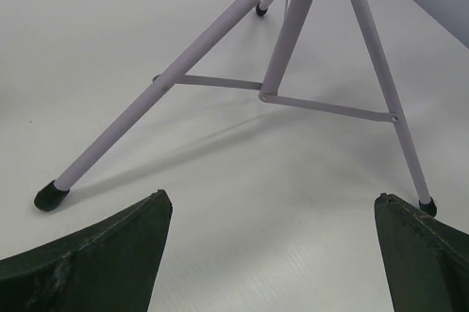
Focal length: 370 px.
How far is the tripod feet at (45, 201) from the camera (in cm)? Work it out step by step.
Real size ≈ 2.4 cm
Edges: (38, 209), (57, 189)
Size in the image = √((57 - 38)² + (209 - 189)²) = 28 px
Depth = focal length × real size / size in the image = 370 × 2.4 / 28 = 31.7 cm
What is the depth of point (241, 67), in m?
0.52
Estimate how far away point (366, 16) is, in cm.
32.7
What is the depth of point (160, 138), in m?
0.41
